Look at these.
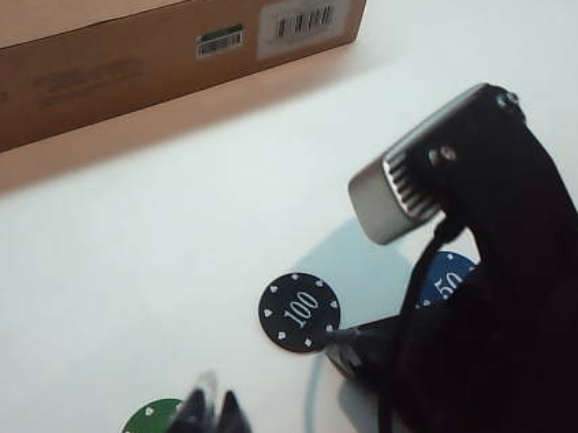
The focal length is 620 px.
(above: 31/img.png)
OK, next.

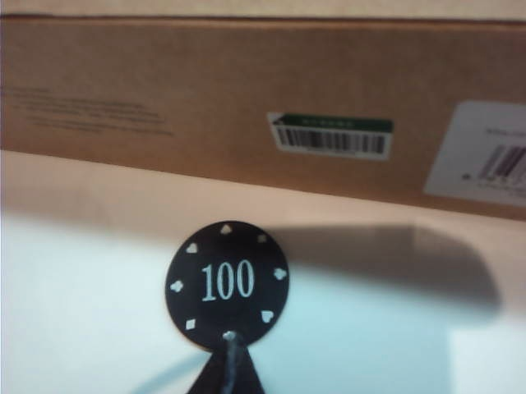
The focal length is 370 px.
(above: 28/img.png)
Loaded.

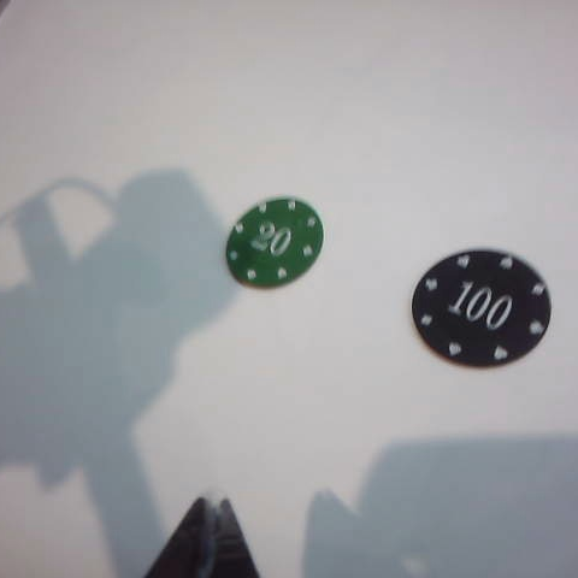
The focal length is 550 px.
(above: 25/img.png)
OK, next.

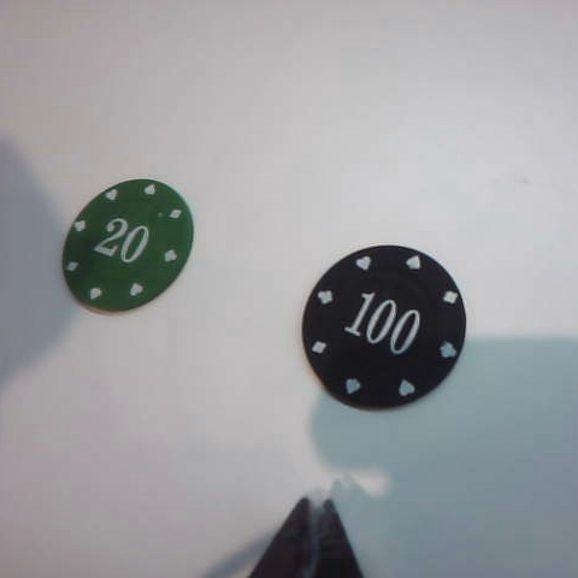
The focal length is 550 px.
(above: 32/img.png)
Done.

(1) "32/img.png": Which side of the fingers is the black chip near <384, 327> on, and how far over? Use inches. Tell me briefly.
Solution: Looks like 0.5 inches to the right.
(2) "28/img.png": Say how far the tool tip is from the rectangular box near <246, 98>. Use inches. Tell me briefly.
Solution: 2.4 inches from the fingertips.
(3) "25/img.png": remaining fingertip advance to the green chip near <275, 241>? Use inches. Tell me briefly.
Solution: Roughly 4.8 inches ahead of the tips.
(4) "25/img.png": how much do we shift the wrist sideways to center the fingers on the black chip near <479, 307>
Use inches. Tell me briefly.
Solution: Roughly 2.9 inches to the right.
